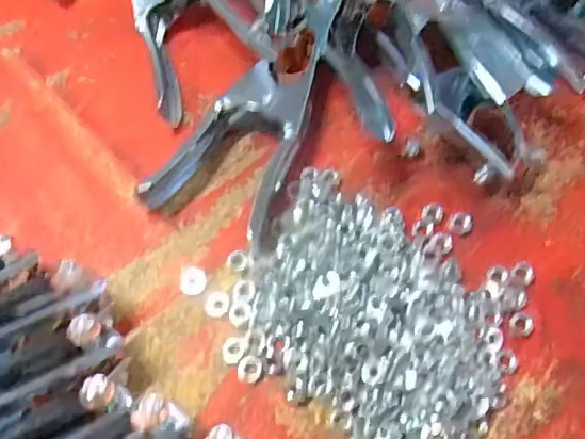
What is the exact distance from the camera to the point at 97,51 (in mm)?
448

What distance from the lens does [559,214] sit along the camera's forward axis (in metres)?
0.385

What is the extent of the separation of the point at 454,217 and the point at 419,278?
51 mm

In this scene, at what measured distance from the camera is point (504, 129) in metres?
0.385

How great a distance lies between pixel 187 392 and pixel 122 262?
87mm

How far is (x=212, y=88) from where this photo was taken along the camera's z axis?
436mm

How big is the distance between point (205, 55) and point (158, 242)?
0.460 ft

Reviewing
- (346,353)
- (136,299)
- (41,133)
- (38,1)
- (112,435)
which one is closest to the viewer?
(112,435)

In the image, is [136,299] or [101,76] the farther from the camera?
[101,76]

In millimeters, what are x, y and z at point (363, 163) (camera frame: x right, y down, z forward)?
(44, -35, 403)

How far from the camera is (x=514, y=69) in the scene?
1.206 feet

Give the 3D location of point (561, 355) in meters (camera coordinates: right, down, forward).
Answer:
(0.145, 0.074, 0.349)

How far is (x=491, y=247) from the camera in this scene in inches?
14.86

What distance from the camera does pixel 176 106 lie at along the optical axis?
0.425 meters

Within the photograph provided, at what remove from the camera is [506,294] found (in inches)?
14.22

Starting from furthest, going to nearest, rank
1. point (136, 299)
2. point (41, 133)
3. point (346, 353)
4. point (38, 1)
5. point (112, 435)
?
point (38, 1) → point (41, 133) → point (136, 299) → point (346, 353) → point (112, 435)

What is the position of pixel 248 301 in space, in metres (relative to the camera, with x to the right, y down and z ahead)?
(-0.025, 0.046, 0.366)

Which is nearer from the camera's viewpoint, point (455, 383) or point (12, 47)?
point (455, 383)

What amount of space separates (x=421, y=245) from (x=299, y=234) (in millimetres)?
70

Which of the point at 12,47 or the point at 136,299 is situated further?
the point at 12,47

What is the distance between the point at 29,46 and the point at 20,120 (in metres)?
0.060

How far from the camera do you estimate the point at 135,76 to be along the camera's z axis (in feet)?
1.440

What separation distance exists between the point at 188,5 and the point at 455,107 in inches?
7.77
